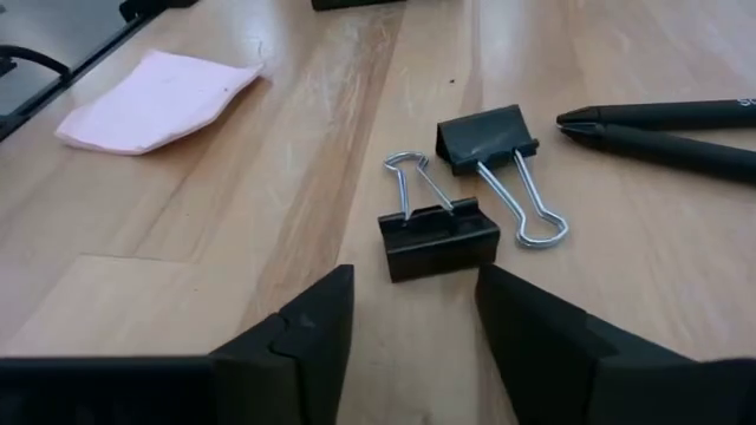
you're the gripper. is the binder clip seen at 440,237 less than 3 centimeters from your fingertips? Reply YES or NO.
YES

